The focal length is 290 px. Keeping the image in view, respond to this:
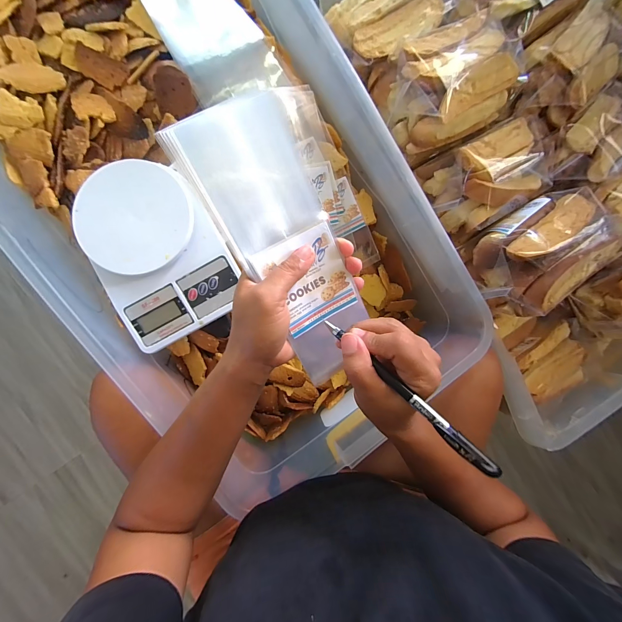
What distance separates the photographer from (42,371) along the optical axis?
2.527 feet

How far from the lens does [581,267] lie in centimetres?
35.6

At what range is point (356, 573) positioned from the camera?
20.9 cm

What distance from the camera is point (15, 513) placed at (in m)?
0.762

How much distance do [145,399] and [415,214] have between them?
15.84 inches

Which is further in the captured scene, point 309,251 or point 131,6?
point 131,6

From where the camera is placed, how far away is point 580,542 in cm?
95.7

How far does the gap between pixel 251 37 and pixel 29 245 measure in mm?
365

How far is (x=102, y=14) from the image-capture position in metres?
0.391

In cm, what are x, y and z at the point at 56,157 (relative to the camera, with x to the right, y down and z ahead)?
(-32.0, -19.3, 36.2)

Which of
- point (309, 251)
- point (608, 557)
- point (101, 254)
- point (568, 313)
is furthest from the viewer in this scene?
point (608, 557)

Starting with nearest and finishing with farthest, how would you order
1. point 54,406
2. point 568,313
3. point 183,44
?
point 183,44 < point 568,313 < point 54,406

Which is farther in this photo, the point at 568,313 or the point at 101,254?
the point at 568,313

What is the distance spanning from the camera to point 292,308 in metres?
0.247

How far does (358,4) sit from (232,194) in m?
0.364

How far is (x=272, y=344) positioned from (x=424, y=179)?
34.0 centimetres

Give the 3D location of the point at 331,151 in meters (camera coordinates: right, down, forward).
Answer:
(0.029, -0.221, 0.400)

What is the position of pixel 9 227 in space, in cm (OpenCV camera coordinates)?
(-31.3, -8.7, 30.0)

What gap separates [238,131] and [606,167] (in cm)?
49.4

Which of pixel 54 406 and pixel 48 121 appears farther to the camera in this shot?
pixel 54 406

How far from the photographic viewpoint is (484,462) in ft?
0.639

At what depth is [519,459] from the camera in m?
0.916

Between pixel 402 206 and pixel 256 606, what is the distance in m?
0.427
